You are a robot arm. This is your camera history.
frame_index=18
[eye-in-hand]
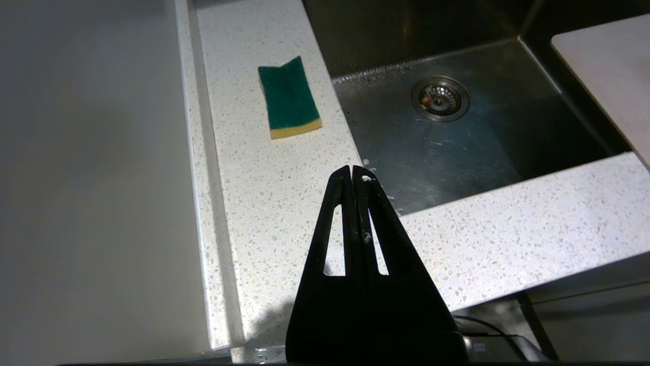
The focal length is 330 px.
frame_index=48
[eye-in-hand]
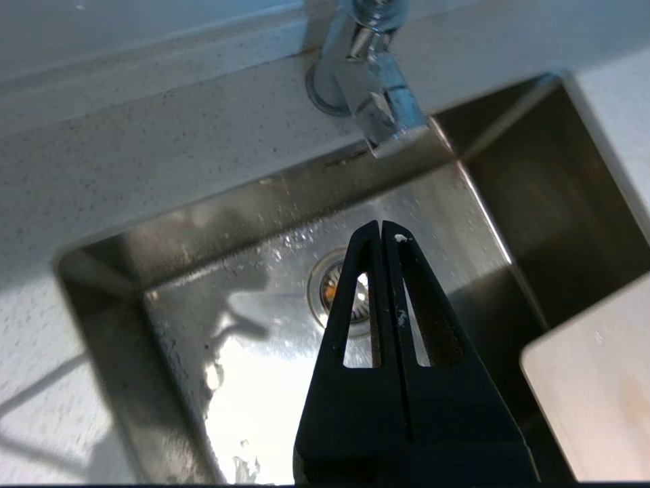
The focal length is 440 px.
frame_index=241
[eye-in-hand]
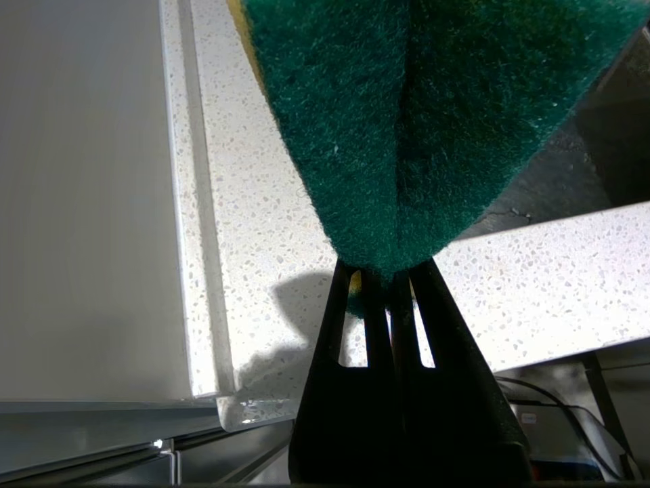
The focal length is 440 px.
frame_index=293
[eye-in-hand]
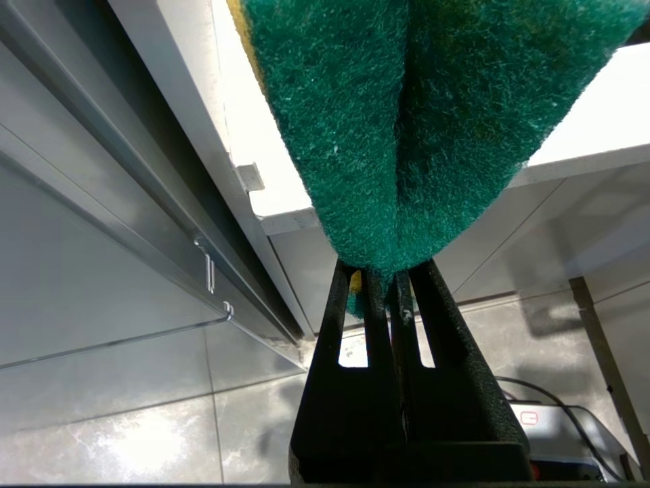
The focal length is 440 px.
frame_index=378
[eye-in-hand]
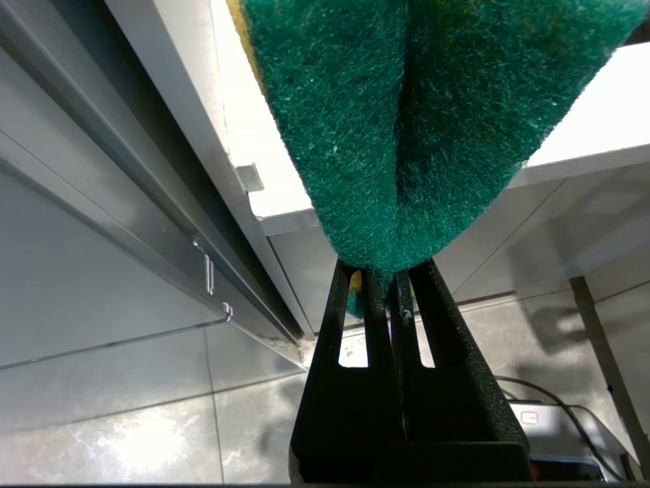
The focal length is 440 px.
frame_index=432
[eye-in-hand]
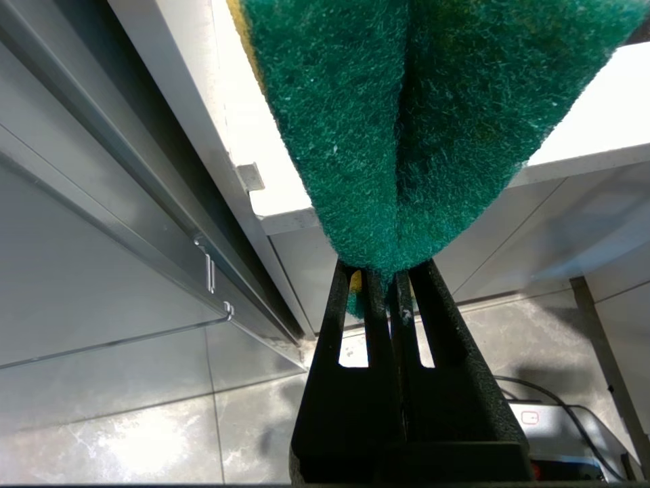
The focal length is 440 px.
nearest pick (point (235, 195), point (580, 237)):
point (235, 195)
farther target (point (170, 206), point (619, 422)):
point (619, 422)
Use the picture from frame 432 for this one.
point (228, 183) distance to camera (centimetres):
35
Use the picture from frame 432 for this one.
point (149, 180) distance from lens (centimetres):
28
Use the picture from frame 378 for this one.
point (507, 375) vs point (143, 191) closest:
point (143, 191)
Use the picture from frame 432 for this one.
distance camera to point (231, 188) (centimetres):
36
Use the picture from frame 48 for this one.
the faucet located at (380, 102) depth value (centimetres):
26
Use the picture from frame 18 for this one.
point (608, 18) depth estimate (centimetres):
55
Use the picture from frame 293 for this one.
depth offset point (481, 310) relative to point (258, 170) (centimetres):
83
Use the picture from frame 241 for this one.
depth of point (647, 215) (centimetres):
31
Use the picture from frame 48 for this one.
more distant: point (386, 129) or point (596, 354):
point (596, 354)
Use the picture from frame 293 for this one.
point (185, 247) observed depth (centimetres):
34
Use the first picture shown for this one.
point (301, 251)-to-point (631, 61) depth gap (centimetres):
12
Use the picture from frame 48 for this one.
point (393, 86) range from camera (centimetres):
27
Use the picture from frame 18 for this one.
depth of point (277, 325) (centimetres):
30
